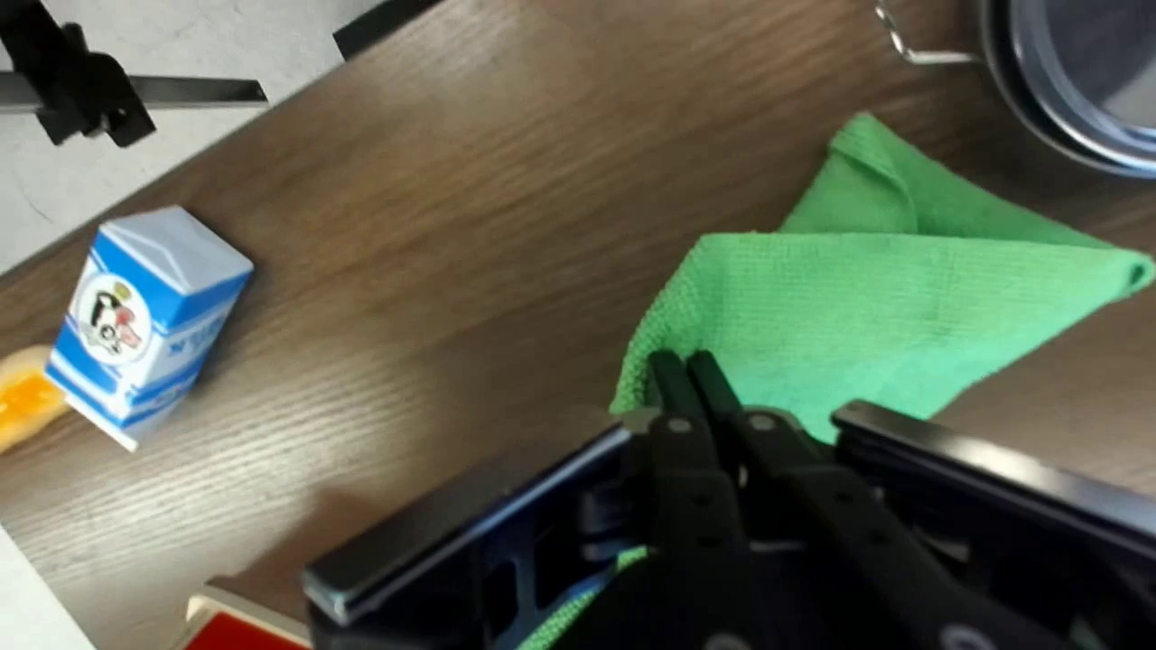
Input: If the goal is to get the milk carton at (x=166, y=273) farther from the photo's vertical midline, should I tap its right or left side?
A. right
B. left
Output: A
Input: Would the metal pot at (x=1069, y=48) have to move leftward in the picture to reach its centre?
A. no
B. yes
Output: B
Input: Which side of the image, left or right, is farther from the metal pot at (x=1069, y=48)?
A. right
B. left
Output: B
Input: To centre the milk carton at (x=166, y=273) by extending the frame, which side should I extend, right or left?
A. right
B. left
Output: B
